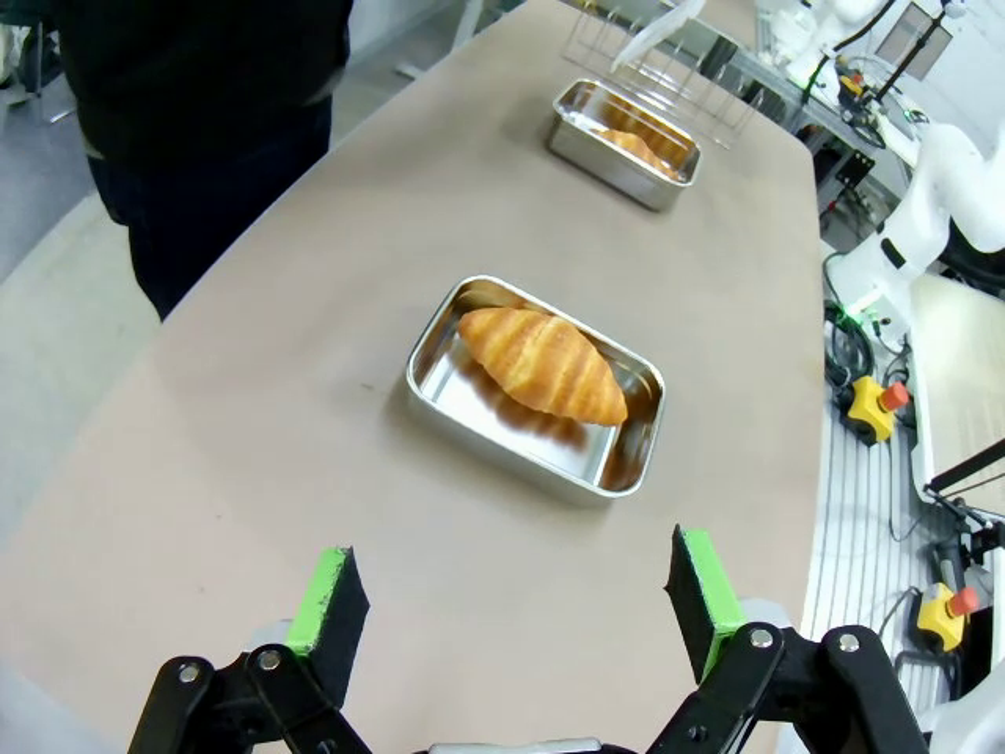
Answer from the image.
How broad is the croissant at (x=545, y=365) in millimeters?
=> 71mm.
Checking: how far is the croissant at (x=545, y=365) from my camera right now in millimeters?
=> 420mm.
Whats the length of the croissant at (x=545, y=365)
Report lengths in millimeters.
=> 119mm.
